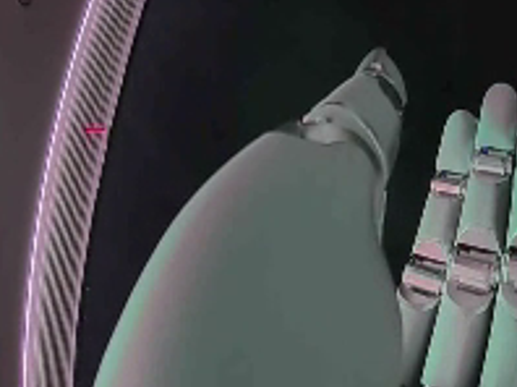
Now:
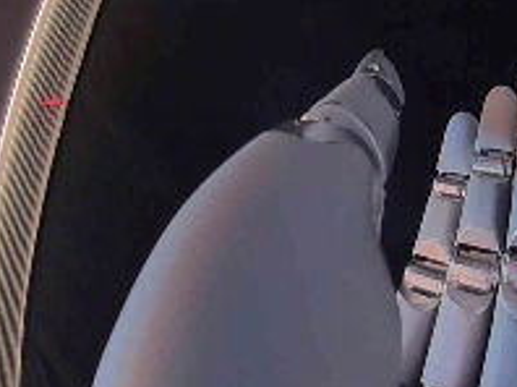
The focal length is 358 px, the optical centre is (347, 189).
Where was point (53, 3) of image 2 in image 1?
[88, 33]
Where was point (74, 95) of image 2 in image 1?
[115, 120]
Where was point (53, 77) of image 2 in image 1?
[95, 104]
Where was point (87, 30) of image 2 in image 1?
[123, 56]
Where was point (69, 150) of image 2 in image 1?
[113, 174]
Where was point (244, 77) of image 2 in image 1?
[285, 92]
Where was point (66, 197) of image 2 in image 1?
[113, 220]
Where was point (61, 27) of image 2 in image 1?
[98, 55]
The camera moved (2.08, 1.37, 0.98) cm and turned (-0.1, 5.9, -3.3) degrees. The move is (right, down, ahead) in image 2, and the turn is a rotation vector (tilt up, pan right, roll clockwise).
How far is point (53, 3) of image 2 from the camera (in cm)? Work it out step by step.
Same point in image 1: (88, 33)
Lens distortion: too large to triangulate
Estimated depth ≈ 98.7 cm
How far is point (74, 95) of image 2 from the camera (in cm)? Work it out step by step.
Same point in image 1: (115, 120)
Lens distortion: too large to triangulate
Estimated depth ≈ 104.8 cm
